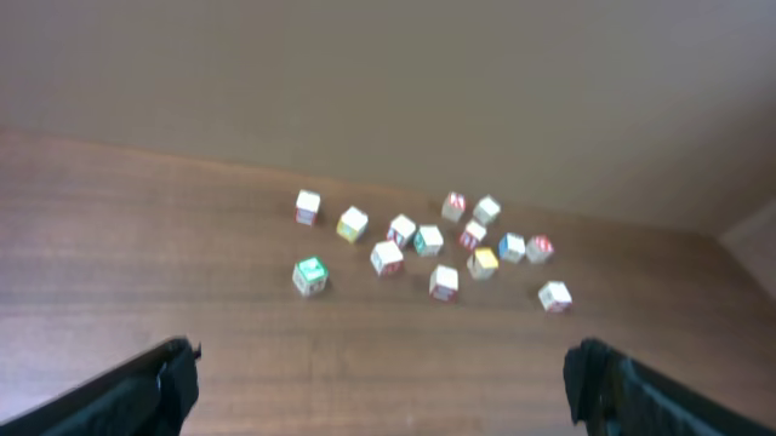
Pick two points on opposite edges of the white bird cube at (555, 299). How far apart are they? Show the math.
Actual size ~ 4.5 cm
Edges: (547, 282), (561, 310)
Size in the image = sqrt((561 - 547)**2 + (310 - 282)**2) = 31 px
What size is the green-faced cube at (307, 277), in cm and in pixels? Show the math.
Actual size ~ 4.3 cm
Edges: (294, 283), (326, 270)
Size in the image = sqrt((326 - 294)**2 + (283 - 270)**2) = 35 px
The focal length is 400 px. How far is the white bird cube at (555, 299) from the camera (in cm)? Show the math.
Depth = focal length * actual size / size in the image = 400 * 4.5 / 31 = 58.1 cm
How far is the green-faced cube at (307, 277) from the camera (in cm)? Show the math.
Depth = focal length * actual size / size in the image = 400 * 4.3 / 35 = 49.1 cm
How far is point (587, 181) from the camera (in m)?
0.725
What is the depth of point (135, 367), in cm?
7.5
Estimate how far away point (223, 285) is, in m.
0.453
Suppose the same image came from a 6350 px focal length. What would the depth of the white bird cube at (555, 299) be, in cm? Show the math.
Depth = focal length * actual size / size in the image = 6350 * 4.5 / 31 = 921.8 cm
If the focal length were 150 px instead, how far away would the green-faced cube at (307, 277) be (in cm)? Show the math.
Depth = focal length * actual size / size in the image = 150 * 4.3 / 35 = 18.4 cm
